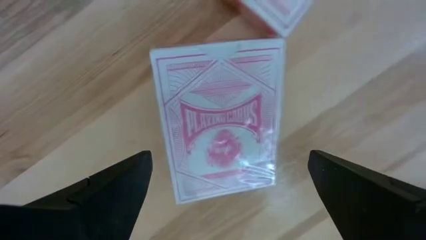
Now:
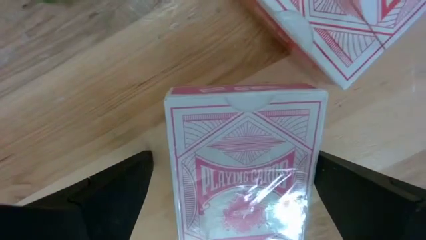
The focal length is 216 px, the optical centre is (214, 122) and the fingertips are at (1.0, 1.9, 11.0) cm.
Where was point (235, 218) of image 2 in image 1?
[217, 155]
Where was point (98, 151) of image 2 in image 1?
[88, 117]
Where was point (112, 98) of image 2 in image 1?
[90, 69]
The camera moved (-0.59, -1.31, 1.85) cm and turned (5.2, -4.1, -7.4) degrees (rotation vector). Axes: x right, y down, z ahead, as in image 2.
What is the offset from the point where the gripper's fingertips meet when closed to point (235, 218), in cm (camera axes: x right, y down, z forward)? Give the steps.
In image 1: (217, 155)
Lens distortion: small
With the camera's turn undone = (217, 155) rotated by (-5.2, 4.1, 7.4) degrees = (227, 177)
Shift in y = 177 − 218 = -41 px
Pixels from centre = 177 − 122 = 55 px
Depth = (focal length × move down − pixels from centre × move ahead) ÷ shift = (216 × (-1.31) − 55 × 1.85) ÷ (-41) = (-282.96 − 101.75) ÷ (-41) = -384.71 ÷ (-41) = 9.4 cm
Right of the camera = (x − centre x) × depth ÷ focal length = (235 − 214) × 9.4 ÷ 216 = 0.9 cm
Down from the camera = (y − centre y) × depth ÷ focal length = (218 − 122) × 9.4 ÷ 216 = 4.2 cm
Offset = (right, down, depth) − fingertips = (0.9, 4.2, 9.4) − (1.0, 1.9, 11.0) = (-0.1, 2.3, -1.6) cm
Would closing now pinch that exact spot? maybe
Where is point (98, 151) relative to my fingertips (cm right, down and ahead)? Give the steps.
In image 1: (88, 117)
Lens distortion: small
With the camera's turn undone = (88, 117) rotated by (-5.2, 4.1, 7.4) degrees = (108, 122)
Shift in y = 122 − 151 = -29 px
Pixels from centre = 122 − 122 = 0 px
Depth = (focal length × move down − pixels from centre × move ahead) ÷ shift = (216 × (-1.31) − 0 × 1.85) ÷ (-29) = (-282.96 − 0) ÷ (-29) = -282.96 ÷ (-29) = 9.8 cm
Right of the camera = (x − centre x) × depth ÷ focal length = (98 − 214) × 9.8 ÷ 216 = -5.3 cm
Down from the camera = (y − centre y) × depth ÷ focal length = (151 − 122) × 9.8 ÷ 216 = 1.3 cm
Offset = (right, down, depth) − fingertips = (-5.3, 1.3, 9.8) − (1.0, 1.9, 11.0) = (-6.3, -0.6, -1.2) cm
Would closing now pinch that exact spot? no
